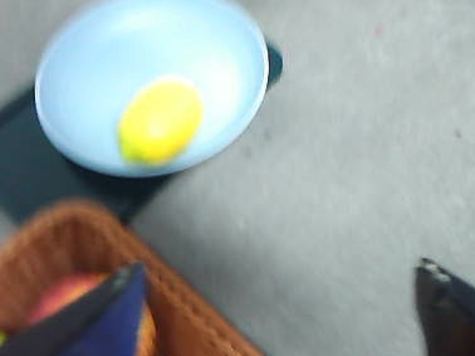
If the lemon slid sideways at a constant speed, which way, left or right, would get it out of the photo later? right
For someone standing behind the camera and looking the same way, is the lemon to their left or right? left
